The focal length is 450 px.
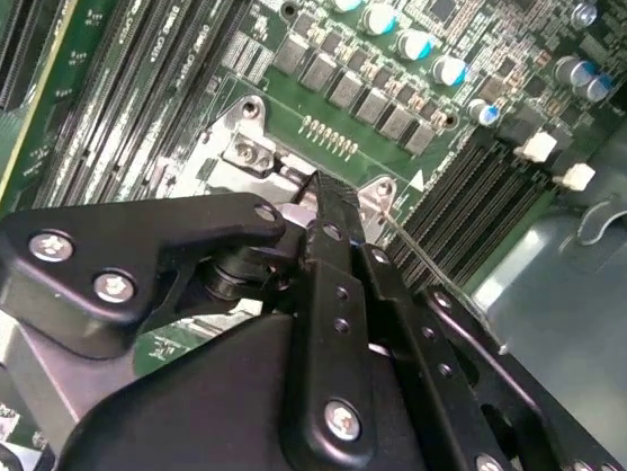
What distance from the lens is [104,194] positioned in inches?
6.02

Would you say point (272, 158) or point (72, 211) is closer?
point (72, 211)

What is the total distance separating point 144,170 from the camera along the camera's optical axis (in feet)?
0.496

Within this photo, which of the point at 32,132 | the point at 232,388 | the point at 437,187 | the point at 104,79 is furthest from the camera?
the point at 437,187

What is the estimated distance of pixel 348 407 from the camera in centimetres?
6.8

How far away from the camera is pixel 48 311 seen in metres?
0.065

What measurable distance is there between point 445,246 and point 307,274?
0.319ft

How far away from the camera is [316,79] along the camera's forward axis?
0.457 feet

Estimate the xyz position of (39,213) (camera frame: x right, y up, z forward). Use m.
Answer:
(-0.047, 0.004, 0.074)

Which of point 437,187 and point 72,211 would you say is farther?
point 437,187

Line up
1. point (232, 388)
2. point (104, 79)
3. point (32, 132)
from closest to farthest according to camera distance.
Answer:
point (232, 388) < point (32, 132) < point (104, 79)

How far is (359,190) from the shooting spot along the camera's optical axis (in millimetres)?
167

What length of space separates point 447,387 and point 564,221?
0.122 meters

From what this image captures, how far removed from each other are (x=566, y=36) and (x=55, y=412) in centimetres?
17.7

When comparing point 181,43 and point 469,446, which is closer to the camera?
point 469,446

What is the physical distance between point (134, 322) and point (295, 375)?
2.7cm

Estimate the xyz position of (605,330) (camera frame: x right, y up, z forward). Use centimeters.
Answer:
(9.4, -3.1, 14.6)

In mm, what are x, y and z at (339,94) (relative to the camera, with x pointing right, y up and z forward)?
(8, 45, 143)

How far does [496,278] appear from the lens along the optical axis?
0.191m

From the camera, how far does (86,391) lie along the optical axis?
64 millimetres

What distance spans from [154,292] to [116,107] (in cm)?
9.1

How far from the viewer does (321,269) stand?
101 millimetres
